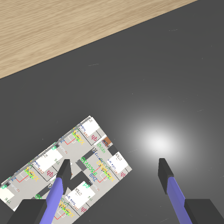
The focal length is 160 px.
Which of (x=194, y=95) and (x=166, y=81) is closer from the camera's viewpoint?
(x=166, y=81)

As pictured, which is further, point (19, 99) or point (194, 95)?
point (194, 95)

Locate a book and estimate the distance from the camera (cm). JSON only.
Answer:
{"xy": [86, 169], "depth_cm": 26.2}

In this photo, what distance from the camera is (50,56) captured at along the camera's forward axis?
1116mm

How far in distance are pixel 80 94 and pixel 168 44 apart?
204 mm

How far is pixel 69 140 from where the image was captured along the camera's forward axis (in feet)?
0.82

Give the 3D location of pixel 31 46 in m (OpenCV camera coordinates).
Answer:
(-0.552, -0.450, 1.077)

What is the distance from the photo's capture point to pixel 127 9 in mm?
1257

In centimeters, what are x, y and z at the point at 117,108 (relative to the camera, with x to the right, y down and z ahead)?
(1.1, -0.7, 29.9)

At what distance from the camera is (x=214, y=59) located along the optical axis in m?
0.36

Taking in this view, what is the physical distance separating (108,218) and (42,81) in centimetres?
28.7

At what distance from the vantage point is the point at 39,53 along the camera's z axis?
109.4 cm

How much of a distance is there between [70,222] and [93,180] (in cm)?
7.8

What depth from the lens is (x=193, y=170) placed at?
0.36 meters

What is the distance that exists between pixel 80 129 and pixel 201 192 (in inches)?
13.01

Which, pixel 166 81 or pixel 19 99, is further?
pixel 166 81

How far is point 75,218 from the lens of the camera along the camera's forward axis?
0.26 meters

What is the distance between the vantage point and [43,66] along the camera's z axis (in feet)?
0.84
